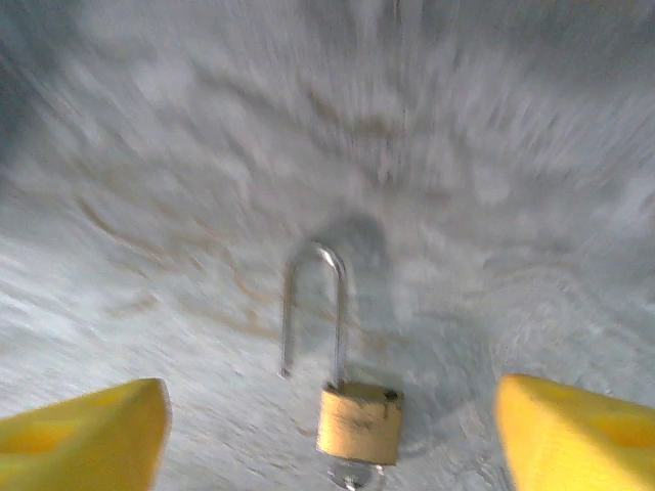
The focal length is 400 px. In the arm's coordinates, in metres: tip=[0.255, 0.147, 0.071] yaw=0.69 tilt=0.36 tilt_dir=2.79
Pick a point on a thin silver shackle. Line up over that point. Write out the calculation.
Thin silver shackle: pixel (340, 327)
Spot straight below the gripper: (361, 317)
Gap right in the picture ≈ -0.008 m
Gap up in the picture ≈ -0.004 m
Picture right, in the arm's axes = (cos(yaw), sin(yaw)) = (cos(0.69), sin(0.69)) = (0.771, 0.637)
Picture up, in the arm's axes = (-sin(yaw), cos(yaw)) = (-0.637, 0.771)
Move = gap right × picture right + gap up × picture up = -0.008 × (0.771, 0.637) + (-0.004) × (-0.637, 0.771) = (-0.004, -0.008) m
Target = tip + move = (0.255, 0.147) + (-0.004, -0.008) = (0.251, 0.139) m
Length of the move = √((-0.004)² + (-0.008)²) = 0.009 m
Lined up already (within 0.02 m)? 0.009 < 0.02, so yes
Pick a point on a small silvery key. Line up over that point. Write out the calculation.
Small silvery key: pixel (354, 477)
Spot straight below the gripper: (361, 317)
Gap right in the picture ≈ -0.003 m
Gap up in the picture ≈ -0.069 m
Picture right, in the arm's axes = (cos(yaw), sin(yaw)) = (cos(0.69), sin(0.69)) = (0.771, 0.637)
Picture up, in the arm's axes = (-sin(yaw), cos(yaw)) = (-0.637, 0.771)
Move = gap right × picture right + gap up × picture up = -0.003 × (0.771, 0.637) + (-0.069) × (-0.637, 0.771) = (0.042, -0.055) m
Target = tip + move = (0.255, 0.147) + (0.042, -0.055) = (0.297, 0.092) m
Length of the move = √(0.042² + (-0.055)²) = 0.069 m
Lined up already (within 0.02 m)? 0.069 ≥ 0.02, so no
